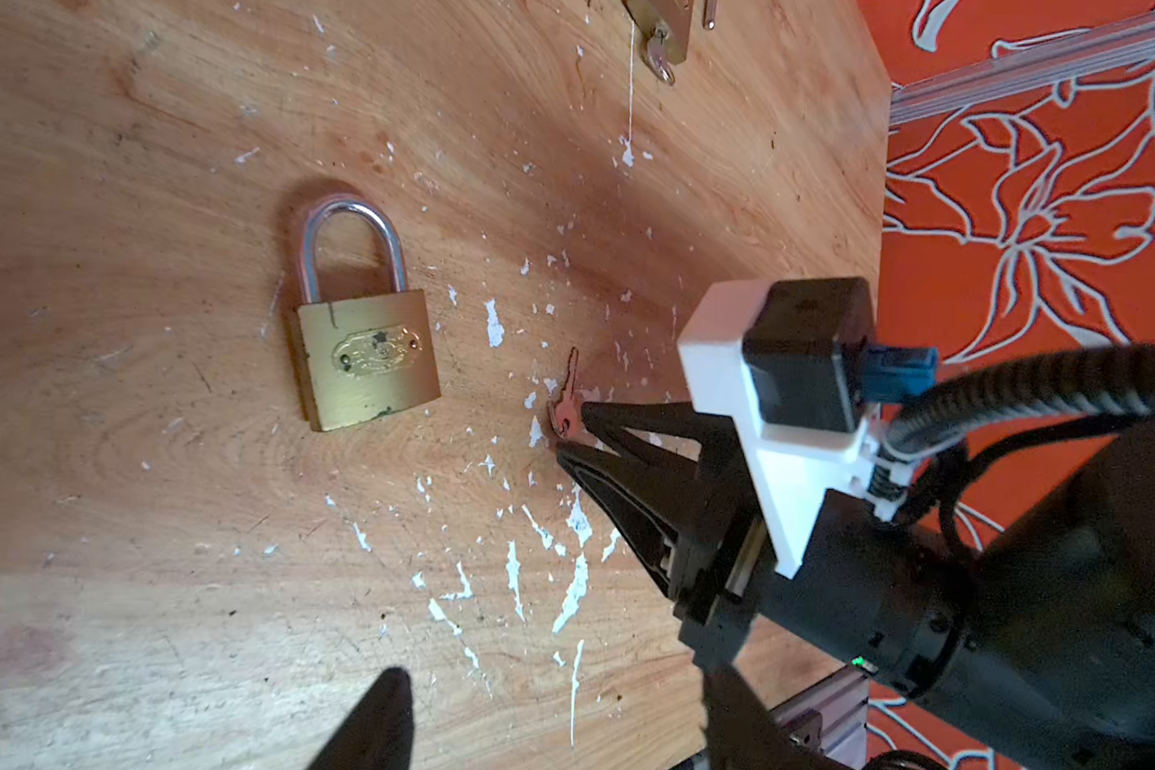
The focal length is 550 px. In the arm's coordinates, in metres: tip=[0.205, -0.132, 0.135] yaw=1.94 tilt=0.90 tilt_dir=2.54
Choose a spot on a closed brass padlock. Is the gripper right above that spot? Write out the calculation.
Closed brass padlock: at (365, 366)
Where the gripper would land: (270, 544)
Gap right in the image ≈ 0.024 m
Gap up in the image ≈ 0.054 m
Image right, in the arm's axes = (cos(yaw), sin(yaw)) = (cos(1.94), sin(1.94)) = (-0.361, 0.933)
Image up, in the arm's axes = (-sin(yaw), cos(yaw)) = (-0.933, -0.361)
Move = gap right × image right + gap up × image up = 0.024 × (-0.361, 0.933) + 0.054 × (-0.933, -0.361) = (-0.059, 0.003) m
New position = tip + move = (0.205, -0.132) + (-0.059, 0.003) = (0.146, -0.129) m
Distance to move = √((-0.059)² + 0.003²) = 0.059 m
Lined up (within 0.02 m)? 0.059 ≥ 0.02, so no
